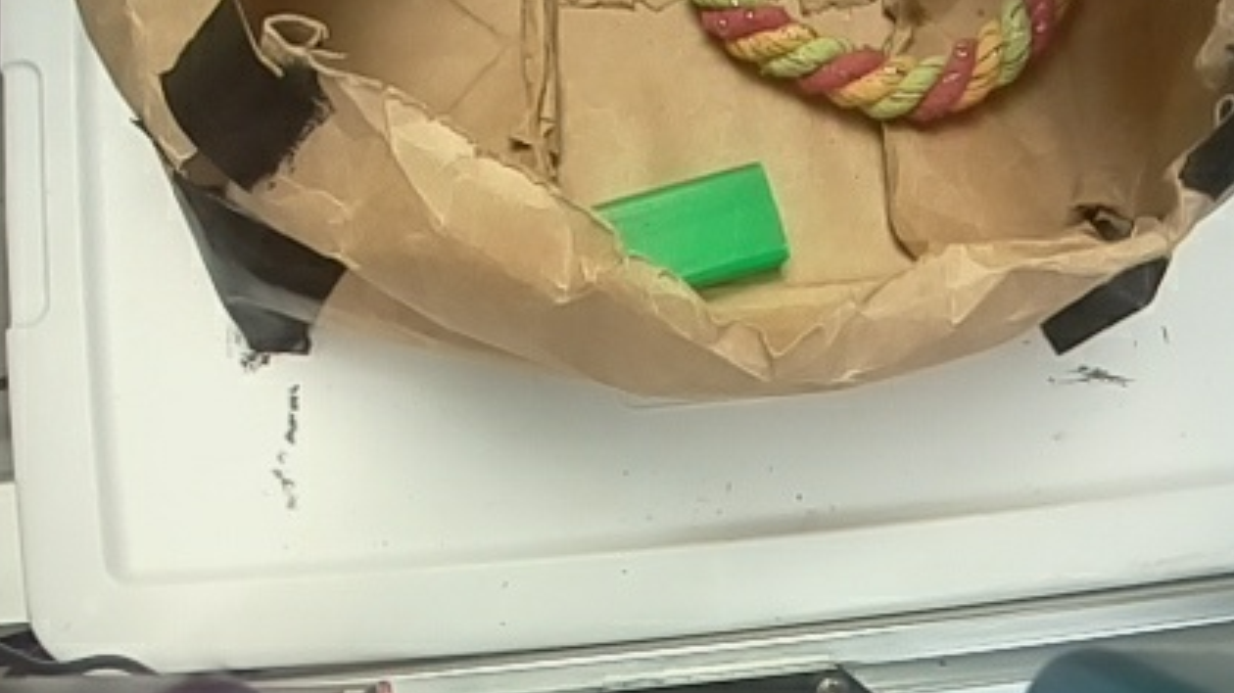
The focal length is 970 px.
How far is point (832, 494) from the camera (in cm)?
28.1
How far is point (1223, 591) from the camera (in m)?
0.272
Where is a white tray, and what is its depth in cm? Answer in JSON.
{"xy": [603, 506], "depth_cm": 28.4}
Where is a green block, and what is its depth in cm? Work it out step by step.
Pixel: (697, 227)
Opposite edges: (681, 184), (709, 286)
Span in the image = √((709 - 681)² + (286 - 184)²) = 106 px
Actual span ≈ 3.0 cm
Depth = focal length · actual span / span in the image = 970 · 3.0 / 106 = 27.5 cm
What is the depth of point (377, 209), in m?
0.174
